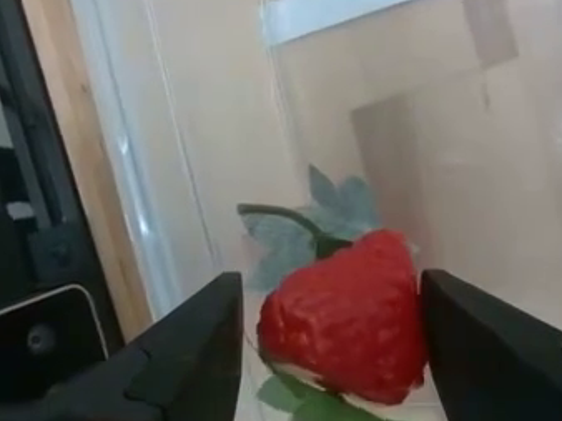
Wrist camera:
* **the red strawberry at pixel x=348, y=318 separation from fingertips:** 10 mm.
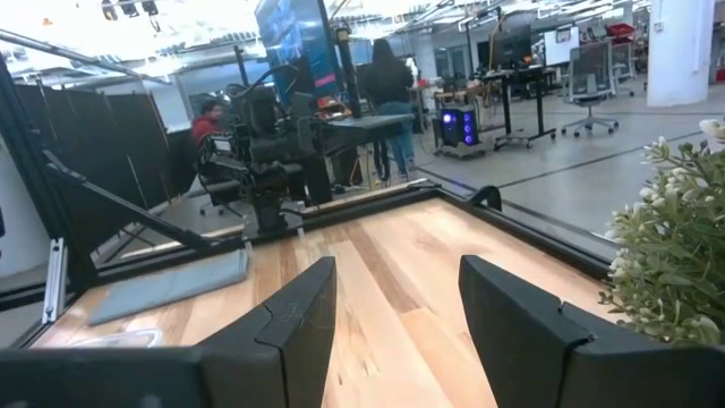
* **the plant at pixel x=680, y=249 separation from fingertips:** 135 mm.
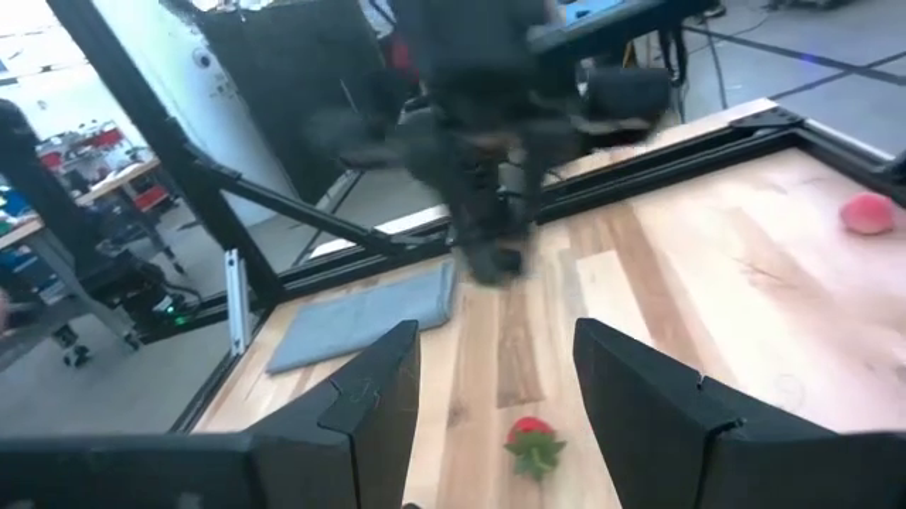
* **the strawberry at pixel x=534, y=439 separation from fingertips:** 221 mm.
